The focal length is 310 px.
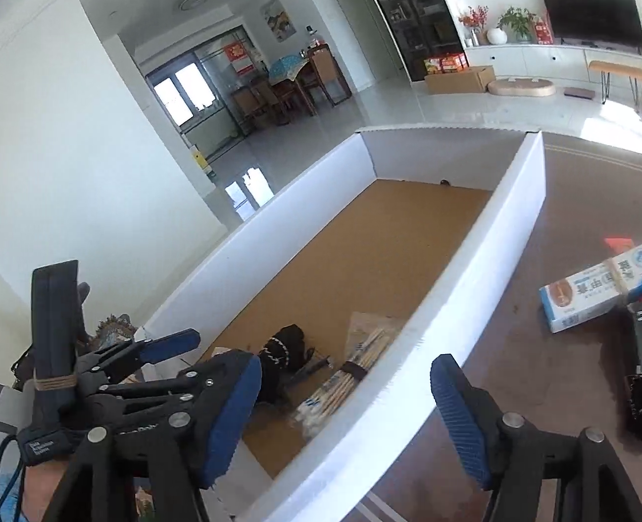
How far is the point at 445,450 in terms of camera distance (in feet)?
0.584

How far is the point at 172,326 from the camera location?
1.220 ft

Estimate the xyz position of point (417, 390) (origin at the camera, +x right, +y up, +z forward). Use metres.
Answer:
(0.060, -0.082, 0.175)

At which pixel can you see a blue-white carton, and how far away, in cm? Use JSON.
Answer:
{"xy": [605, 286], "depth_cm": 16.4}

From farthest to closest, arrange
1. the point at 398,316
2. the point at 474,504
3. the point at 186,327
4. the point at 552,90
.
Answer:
the point at 552,90 > the point at 186,327 > the point at 398,316 > the point at 474,504

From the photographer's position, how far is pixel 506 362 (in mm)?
203

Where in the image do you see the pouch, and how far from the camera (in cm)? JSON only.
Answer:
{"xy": [283, 350], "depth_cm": 30.7}

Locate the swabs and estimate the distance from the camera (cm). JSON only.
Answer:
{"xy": [353, 370], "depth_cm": 26.1}

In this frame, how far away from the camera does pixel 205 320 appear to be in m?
0.402

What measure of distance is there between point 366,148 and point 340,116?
3178 millimetres

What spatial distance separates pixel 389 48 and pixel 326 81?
115.7 cm

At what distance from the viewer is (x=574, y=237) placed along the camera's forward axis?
0.246m

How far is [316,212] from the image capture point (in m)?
0.479

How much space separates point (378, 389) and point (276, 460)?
0.512 feet

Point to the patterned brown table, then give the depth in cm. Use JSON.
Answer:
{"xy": [561, 409], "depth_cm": 15.1}

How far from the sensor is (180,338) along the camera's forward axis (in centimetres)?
21.8

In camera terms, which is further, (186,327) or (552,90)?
(552,90)

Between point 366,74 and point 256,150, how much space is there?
1966 millimetres

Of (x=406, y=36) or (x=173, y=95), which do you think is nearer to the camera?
(x=406, y=36)

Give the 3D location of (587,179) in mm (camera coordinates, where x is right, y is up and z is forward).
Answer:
(362, 122, 289)

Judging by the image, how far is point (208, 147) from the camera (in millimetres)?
4746
